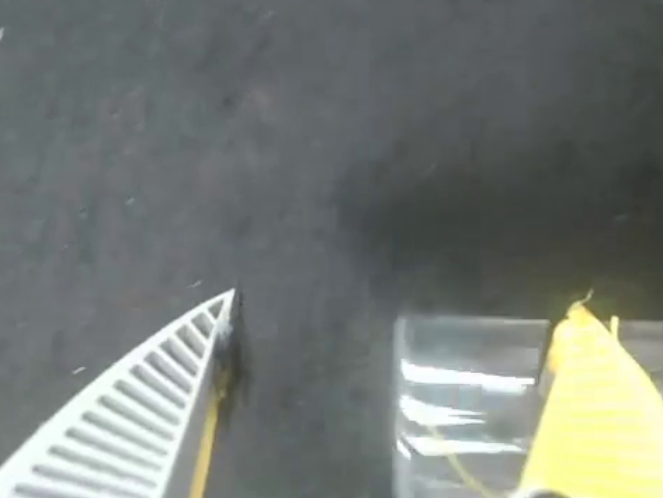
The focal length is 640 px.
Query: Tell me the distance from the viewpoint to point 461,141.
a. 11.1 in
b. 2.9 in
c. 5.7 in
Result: c
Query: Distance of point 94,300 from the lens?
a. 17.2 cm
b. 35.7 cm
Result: a
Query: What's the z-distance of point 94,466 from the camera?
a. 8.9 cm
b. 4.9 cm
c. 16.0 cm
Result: a
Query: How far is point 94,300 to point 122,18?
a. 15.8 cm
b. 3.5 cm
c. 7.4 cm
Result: c
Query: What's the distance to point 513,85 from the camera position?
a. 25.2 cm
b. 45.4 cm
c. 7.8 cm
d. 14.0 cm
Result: d
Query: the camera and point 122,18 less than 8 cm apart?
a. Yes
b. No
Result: b
